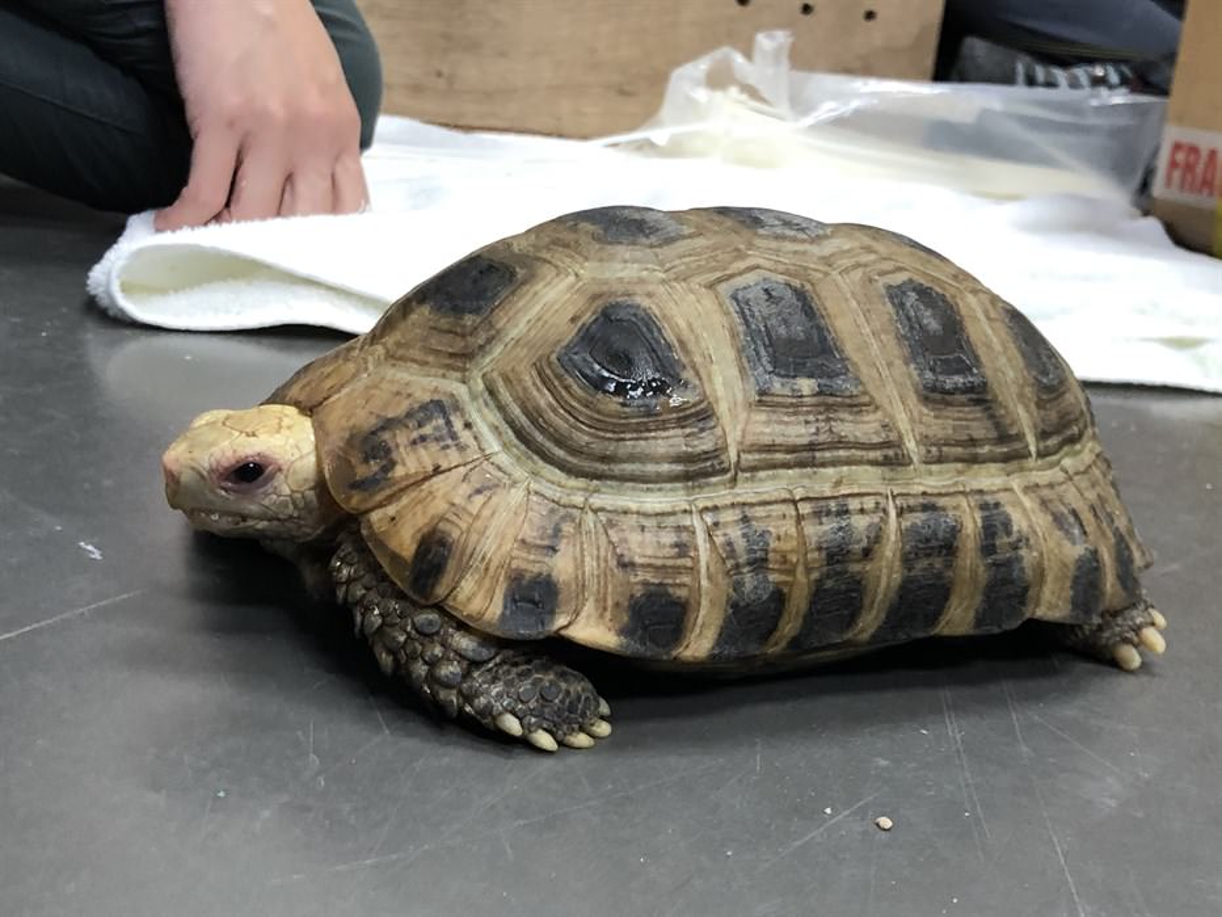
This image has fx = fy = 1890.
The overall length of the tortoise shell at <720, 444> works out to 26.5 cm.
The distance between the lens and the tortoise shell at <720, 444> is 58.7 cm.
